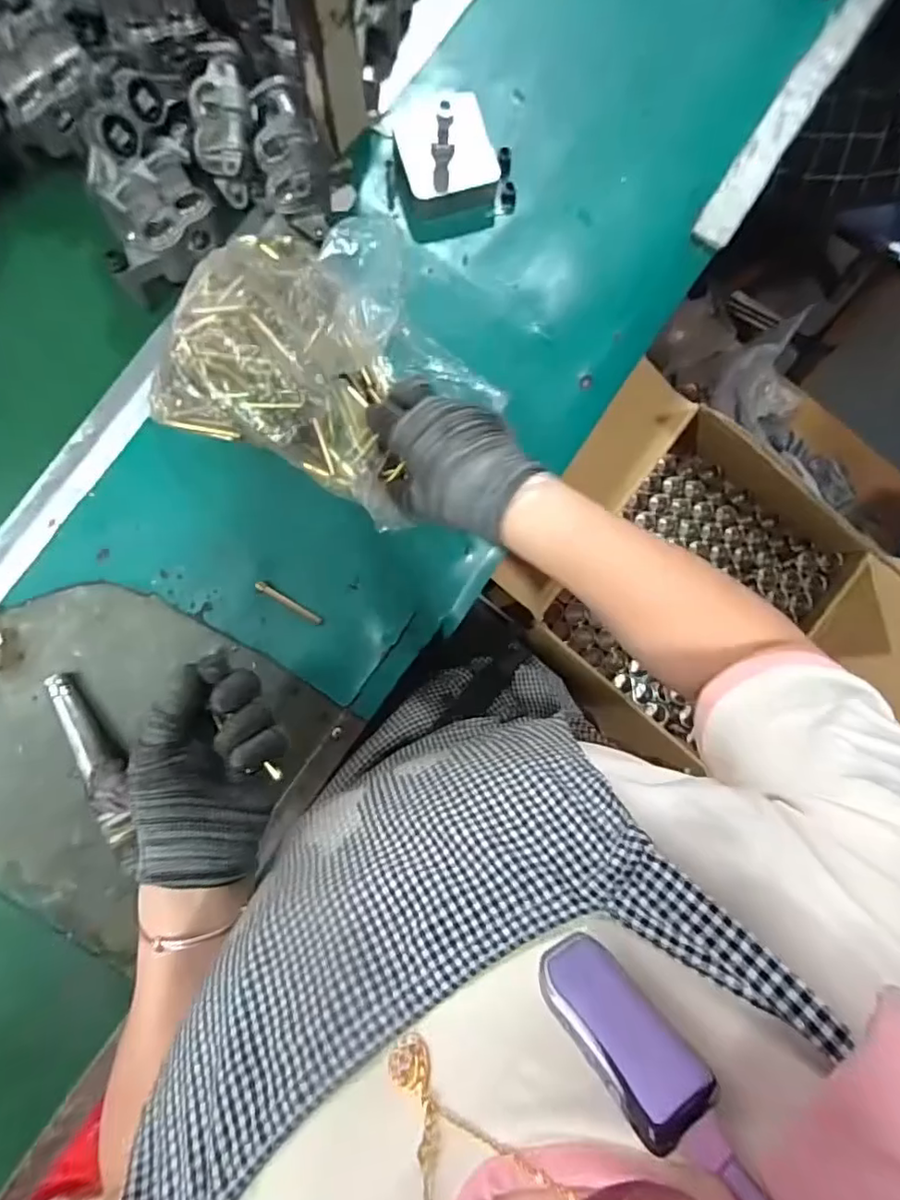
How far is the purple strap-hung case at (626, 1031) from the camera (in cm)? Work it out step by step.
Edges: (559, 941), (689, 1130)
Real span ≈ 6.8 cm
Apparent span = √((689 - 559)² + (1130 - 941)²) = 229 px
Focal length ≈ 580 px
Distance = focal length · real span / apparent span = 580 · 6.8 / 229 = 17.2 cm
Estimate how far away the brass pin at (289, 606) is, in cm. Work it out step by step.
Edges: (255, 583), (322, 624)
Real span ≈ 6.3 cm
Apparent span = √((322 - 255)² + (624 - 583)²) = 79 px
Distance = focal length · real span / apparent span = 580 · 6.3 / 79 = 46.3 cm
